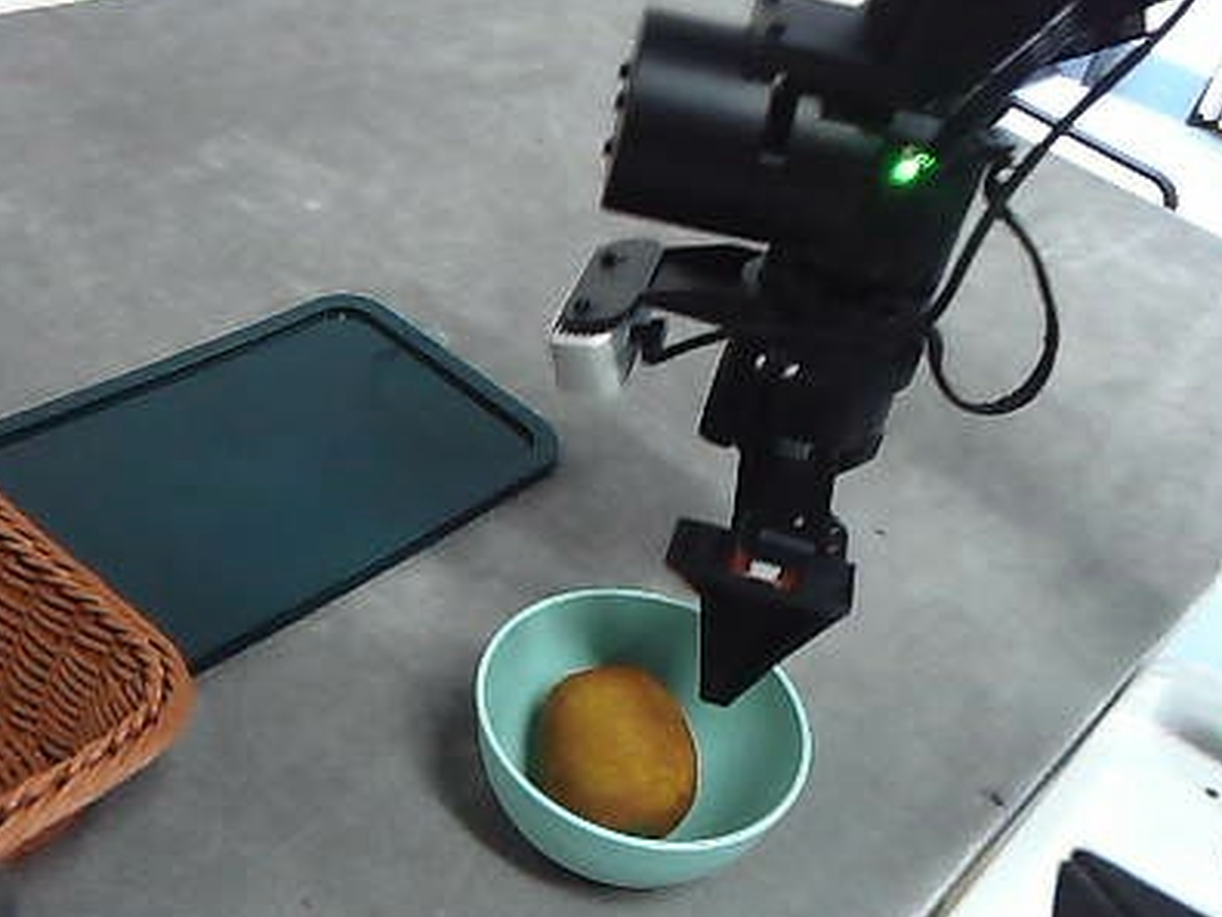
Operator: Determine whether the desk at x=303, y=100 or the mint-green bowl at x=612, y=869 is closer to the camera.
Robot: Between the mint-green bowl at x=612, y=869 and the desk at x=303, y=100, the nearer to the camera turns out to be the mint-green bowl.
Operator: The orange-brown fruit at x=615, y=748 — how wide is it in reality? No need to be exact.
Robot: Width-wise, the orange-brown fruit at x=615, y=748 comes in at 0.06 m.
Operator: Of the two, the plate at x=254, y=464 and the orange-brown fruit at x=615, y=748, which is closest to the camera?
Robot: Between the orange-brown fruit at x=615, y=748 and the plate at x=254, y=464, the nearer to the camera turns out to be the orange-brown fruit.
